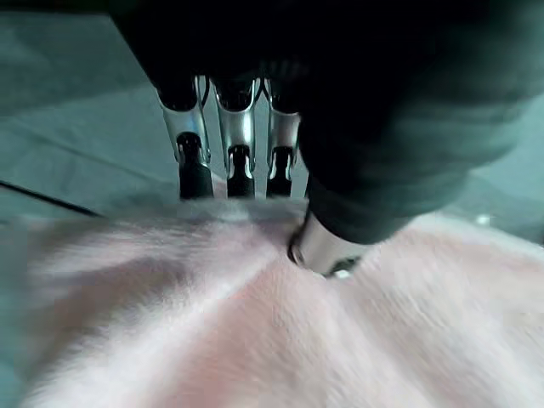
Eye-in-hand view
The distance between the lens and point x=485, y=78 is 37 mm.
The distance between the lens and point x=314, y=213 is 97 mm.
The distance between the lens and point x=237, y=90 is 126 mm.
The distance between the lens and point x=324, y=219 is 95 mm.
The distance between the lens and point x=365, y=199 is 70 mm.
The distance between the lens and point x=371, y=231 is 83 mm.
